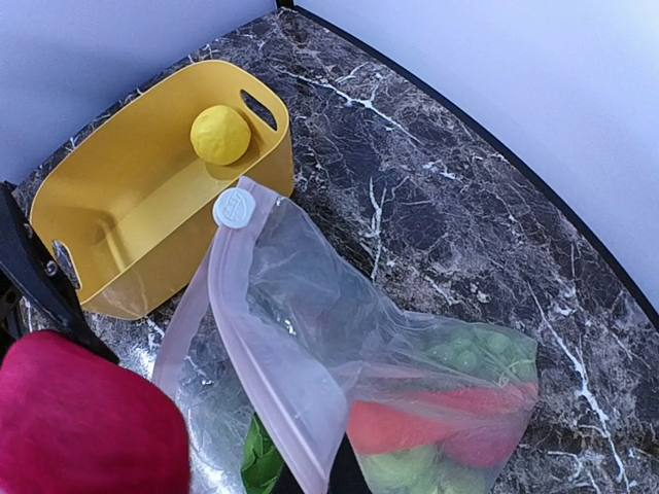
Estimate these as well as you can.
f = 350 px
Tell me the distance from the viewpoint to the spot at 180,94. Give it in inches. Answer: It's roughly 16.0 inches from the lens.
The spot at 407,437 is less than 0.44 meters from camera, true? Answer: Yes
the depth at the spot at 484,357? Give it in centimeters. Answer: It's about 32.2 centimeters away.
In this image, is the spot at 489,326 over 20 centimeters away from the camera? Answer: Yes
